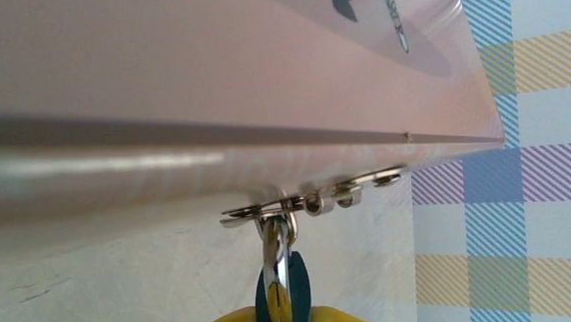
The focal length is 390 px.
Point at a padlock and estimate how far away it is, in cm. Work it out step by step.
Pixel: (284, 293)
Edge pixels: (256, 314), (310, 314)
Span in pixels = 310 - 256 = 54 px
True span: about 1.1 cm
Distance from the camera = focal length * true span / span in pixels = 390 * 1.1 / 54 = 7.9 cm
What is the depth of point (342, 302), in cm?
36.9
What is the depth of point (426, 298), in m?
0.69
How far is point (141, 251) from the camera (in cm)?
17.3
